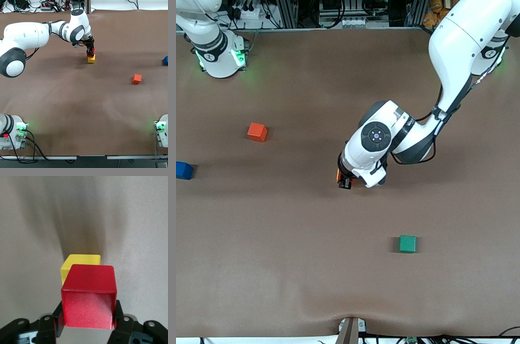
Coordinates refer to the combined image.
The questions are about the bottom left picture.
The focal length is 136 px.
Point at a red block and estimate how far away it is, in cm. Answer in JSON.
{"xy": [89, 296], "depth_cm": 12.0}
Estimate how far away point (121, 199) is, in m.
0.179
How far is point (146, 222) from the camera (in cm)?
18.8
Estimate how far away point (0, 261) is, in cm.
23.2
